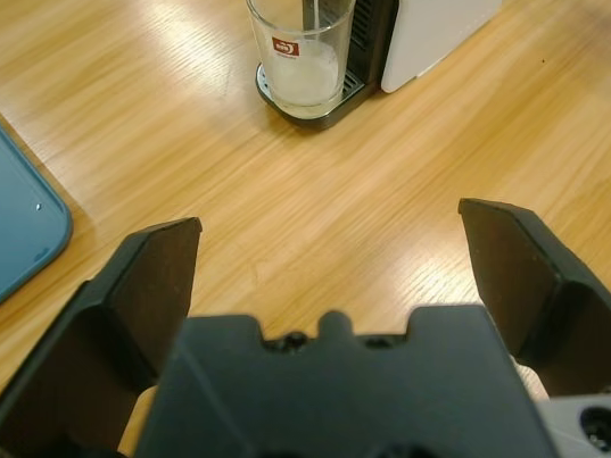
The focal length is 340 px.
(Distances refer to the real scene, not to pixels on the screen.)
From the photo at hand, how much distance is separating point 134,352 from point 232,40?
0.36 m

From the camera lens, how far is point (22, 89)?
0.34 m

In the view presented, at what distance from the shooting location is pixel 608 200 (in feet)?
0.95

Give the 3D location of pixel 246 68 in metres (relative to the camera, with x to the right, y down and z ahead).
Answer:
(-0.058, -0.158, 0.346)

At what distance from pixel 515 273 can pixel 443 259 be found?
0.651ft

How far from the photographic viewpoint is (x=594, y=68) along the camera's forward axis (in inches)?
13.50

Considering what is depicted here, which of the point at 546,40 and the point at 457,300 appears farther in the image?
the point at 546,40

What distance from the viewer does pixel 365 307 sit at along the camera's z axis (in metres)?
0.26

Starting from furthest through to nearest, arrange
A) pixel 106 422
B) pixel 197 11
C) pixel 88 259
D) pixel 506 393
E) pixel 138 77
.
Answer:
pixel 197 11 → pixel 138 77 → pixel 88 259 → pixel 106 422 → pixel 506 393

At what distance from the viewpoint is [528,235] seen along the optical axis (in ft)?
0.27

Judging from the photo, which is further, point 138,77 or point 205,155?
point 138,77

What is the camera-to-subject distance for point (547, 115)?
1.057 ft

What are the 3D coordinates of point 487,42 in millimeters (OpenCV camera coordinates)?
(194, -199, 356)

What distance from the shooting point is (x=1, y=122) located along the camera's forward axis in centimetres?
32.7

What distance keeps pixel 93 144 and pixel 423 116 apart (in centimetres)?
30.4

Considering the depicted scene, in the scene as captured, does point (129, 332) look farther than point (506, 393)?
Yes

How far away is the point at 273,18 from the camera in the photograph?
0.901ft

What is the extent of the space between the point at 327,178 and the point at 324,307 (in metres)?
0.11

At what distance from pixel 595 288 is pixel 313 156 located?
26.2 cm

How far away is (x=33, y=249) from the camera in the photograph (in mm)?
280

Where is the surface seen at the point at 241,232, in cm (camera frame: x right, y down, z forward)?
(-5.3, 0.3, 28.5)

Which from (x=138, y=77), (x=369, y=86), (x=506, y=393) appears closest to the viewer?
(x=506, y=393)

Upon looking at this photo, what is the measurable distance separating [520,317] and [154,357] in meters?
0.09
